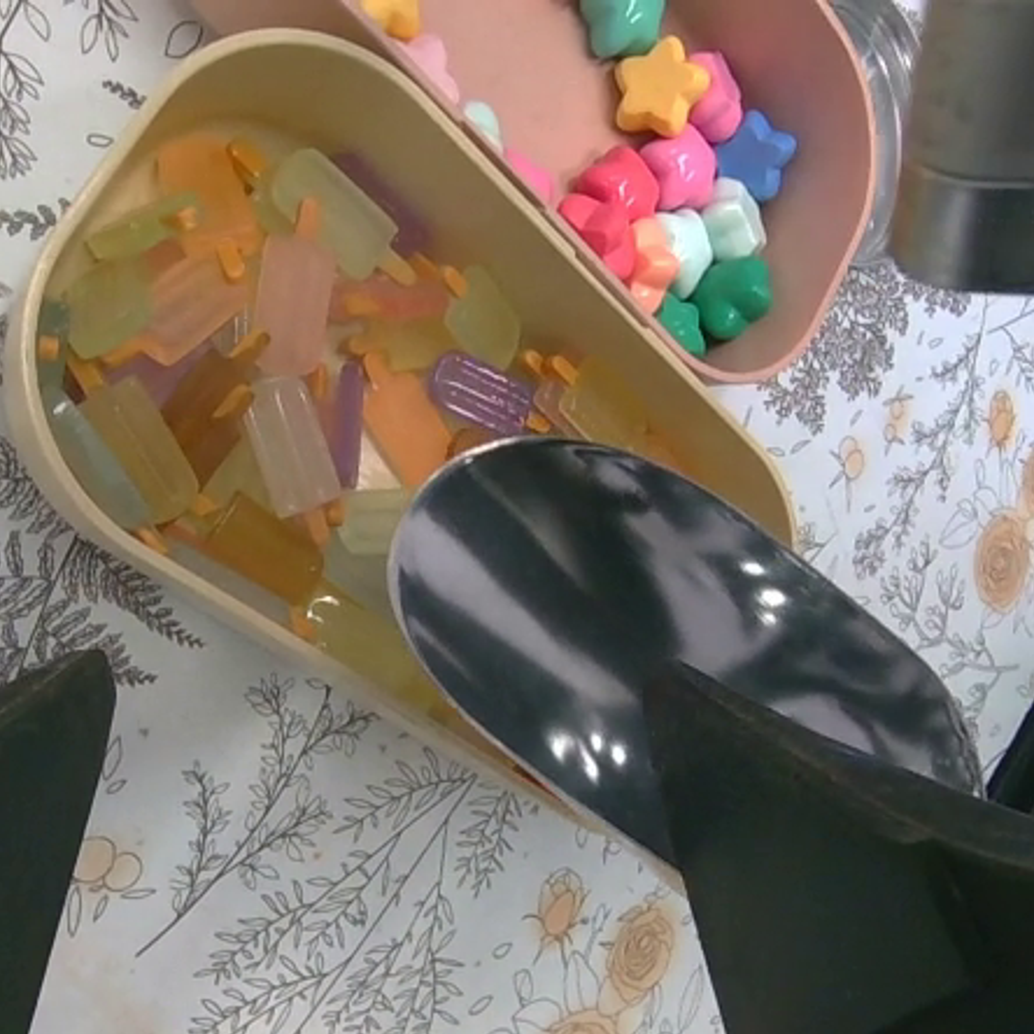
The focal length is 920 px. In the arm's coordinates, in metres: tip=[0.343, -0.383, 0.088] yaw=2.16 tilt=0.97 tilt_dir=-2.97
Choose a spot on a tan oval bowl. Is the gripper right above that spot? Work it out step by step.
Tan oval bowl: at (522, 59)
Spot straight below the gripper: (374, 677)
Offset right in the image ~ 0.071 m
Offset up in the image ~ 0.142 m
Image right, in the arm's axes = (cos(yaw), sin(yaw)) = (cos(2.16), sin(2.16)) = (-0.556, 0.831)
Image up, in the arm's axes = (-sin(yaw), cos(yaw)) = (-0.831, -0.556)
Move = offset right * image right + offset up * image up = 0.071 * (-0.556, 0.831) + 0.142 * (-0.831, -0.556) = (-0.157, -0.020) m
New position = tip + move = (0.343, -0.383) + (-0.157, -0.020) = (0.186, -0.403) m
Length of the move = sqrt((-0.157)**2 + (-0.020)**2) = 0.158 m
Lined up (within 0.02 m)? 0.158 >= 0.02, so no
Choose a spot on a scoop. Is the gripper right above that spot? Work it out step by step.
Scoop: at (557, 564)
Spot straight below the gripper: (374, 677)
Offset right in the image ~ 0.021 m
Offset up in the image ~ 0.019 m
Image right, in the arm's axes = (cos(yaw), sin(yaw)) = (cos(2.16), sin(2.16)) = (-0.556, 0.831)
Image up, in the arm's axes = (-sin(yaw), cos(yaw)) = (-0.831, -0.556)
Move = offset right * image right + offset up * image up = 0.021 * (-0.556, 0.831) + 0.019 * (-0.831, -0.556) = (-0.027, 0.007) m
New position = tip + move = (0.343, -0.383) + (-0.027, 0.007) = (0.316, -0.376) m
Length of the move = sqrt((-0.027)**2 + 0.007**2) = 0.028 m
Lined up (within 0.02 m)? 0.028 >= 0.02, so no
